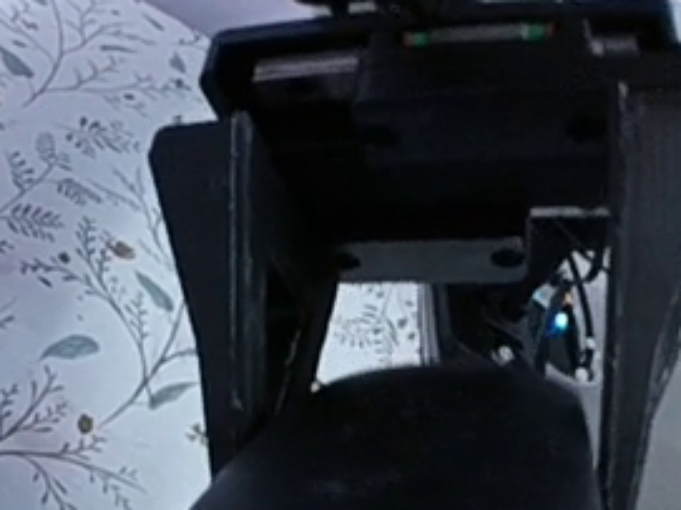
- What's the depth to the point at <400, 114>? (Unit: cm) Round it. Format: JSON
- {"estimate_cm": 17}
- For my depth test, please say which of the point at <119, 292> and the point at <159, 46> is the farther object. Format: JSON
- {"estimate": "point at <159, 46>"}
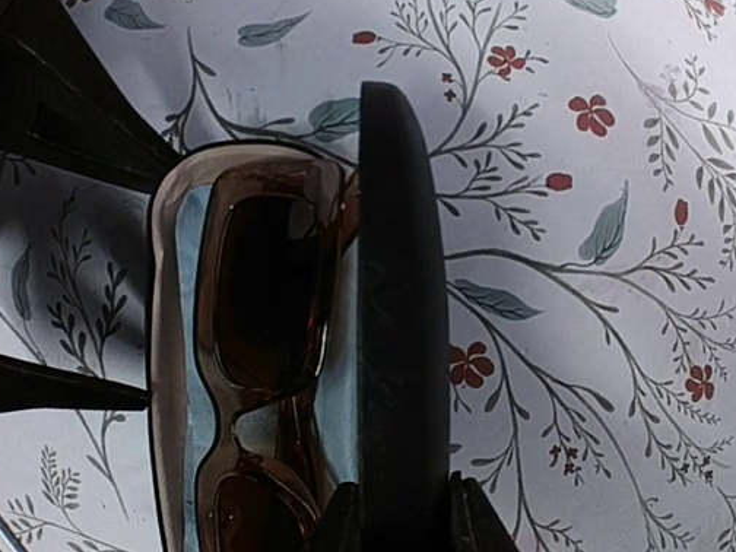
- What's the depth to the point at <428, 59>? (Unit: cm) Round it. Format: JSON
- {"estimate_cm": 16}
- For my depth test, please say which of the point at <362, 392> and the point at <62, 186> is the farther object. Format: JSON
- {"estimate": "point at <62, 186>"}
